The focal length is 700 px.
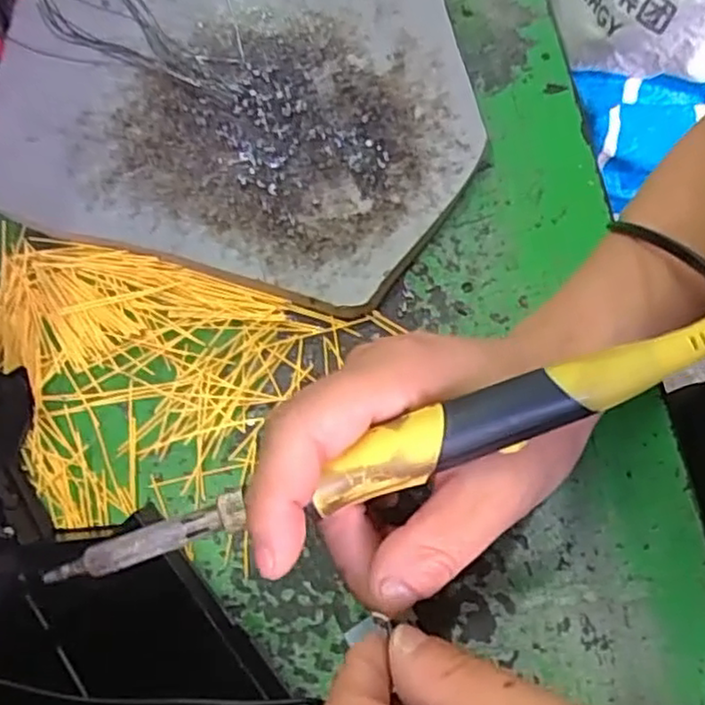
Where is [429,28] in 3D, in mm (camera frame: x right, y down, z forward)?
(45, -188, 412)

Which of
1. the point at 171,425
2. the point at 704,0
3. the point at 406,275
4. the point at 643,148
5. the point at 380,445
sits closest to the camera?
the point at 380,445

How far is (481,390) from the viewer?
0.667 feet

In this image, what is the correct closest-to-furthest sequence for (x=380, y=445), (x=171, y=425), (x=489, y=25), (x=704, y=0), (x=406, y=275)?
1. (x=380, y=445)
2. (x=171, y=425)
3. (x=406, y=275)
4. (x=489, y=25)
5. (x=704, y=0)

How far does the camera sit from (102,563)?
8.19 inches

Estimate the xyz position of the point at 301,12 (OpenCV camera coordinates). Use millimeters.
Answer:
(-29, -201, 425)

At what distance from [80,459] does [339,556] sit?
12.8cm

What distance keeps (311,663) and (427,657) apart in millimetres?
65

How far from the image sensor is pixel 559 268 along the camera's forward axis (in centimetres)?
33.0

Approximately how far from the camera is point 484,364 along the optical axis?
211mm

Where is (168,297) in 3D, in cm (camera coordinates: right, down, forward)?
(-8.3, -2.5, 32.7)

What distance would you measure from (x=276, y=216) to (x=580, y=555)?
7.99 inches

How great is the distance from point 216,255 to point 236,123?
8.8 cm

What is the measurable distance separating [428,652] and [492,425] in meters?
0.07

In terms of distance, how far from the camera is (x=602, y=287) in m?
0.27

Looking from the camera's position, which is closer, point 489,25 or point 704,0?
point 489,25

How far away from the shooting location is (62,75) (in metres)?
0.41

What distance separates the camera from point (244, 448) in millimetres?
286

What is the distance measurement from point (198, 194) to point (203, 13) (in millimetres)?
147

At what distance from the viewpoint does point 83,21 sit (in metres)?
0.43

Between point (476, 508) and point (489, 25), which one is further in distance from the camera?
point (489, 25)

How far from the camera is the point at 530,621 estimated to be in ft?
0.80

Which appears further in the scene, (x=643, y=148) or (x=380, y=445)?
(x=643, y=148)
